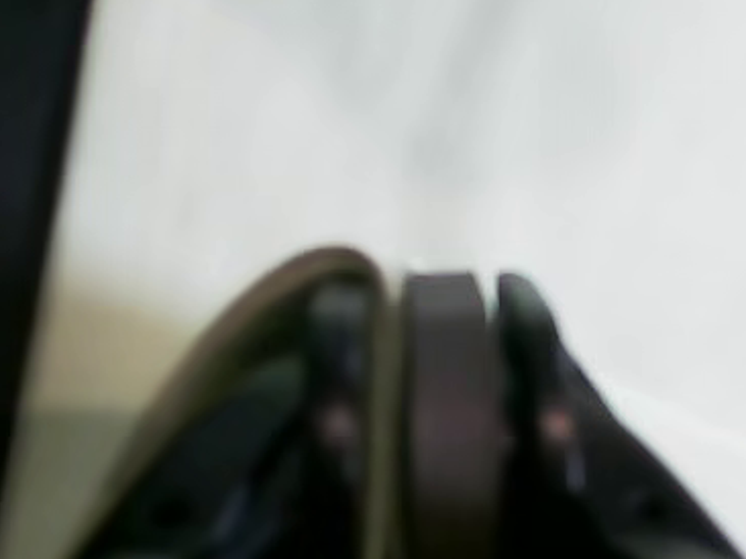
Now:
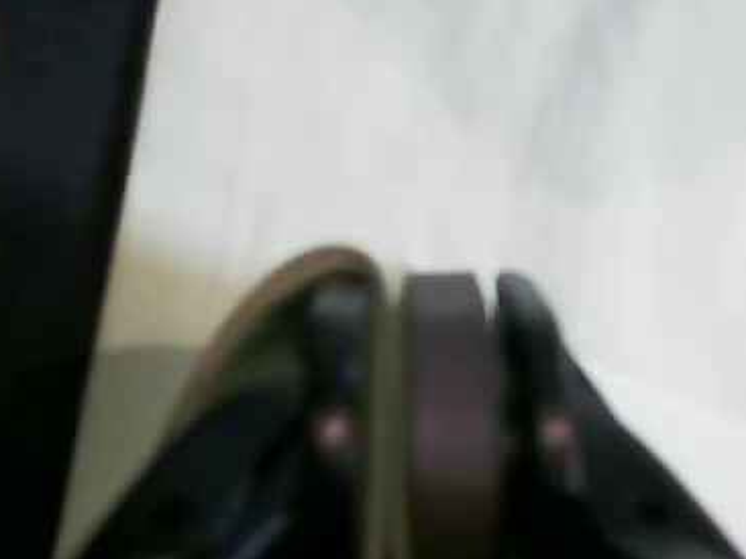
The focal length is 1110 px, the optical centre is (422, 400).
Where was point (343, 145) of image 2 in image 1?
[248, 156]
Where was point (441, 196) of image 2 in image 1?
[333, 201]
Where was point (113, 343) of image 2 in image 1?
[46, 324]
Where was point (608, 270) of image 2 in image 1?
[479, 265]
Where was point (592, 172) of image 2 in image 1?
[464, 182]
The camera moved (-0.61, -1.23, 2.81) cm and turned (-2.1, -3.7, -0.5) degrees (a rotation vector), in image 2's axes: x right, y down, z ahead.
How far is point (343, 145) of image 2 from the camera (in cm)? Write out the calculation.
Same point in image 1: (248, 156)
Lens distortion: small
With the camera's turn undone = (248, 156) rotated by (2.1, 3.7, 0.5) degrees = (322, 114)
Parallax in y = 114 − 145 = -31 px
Pixels from centre = 114 − 400 = -286 px
Depth = (focal length × move down − pixels from centre × move ahead) / parallax = (1110 × (-1.23) − (-286) × 2.81) / (-31) = (-1365.3 − (-803.66)) / (-31) = -561.64 / (-31) = 18.1 cm
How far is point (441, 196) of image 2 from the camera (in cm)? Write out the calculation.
Same point in image 1: (333, 201)
Lens distortion: small
With the camera's turn undone = (333, 201) rotated by (2.1, 3.7, 0.5) degrees = (406, 159)
Parallax in y = 159 − 196 = -37 px
Pixels from centre = 159 − 400 = -241 px
Depth = (focal length × move down − pixels from centre × move ahead) / parallax = (1110 × (-1.23) − (-241) × 2.81) / (-37) = (-1365.3 − (-677.21)) / (-37) = -688.09 / (-37) = 18.6 cm
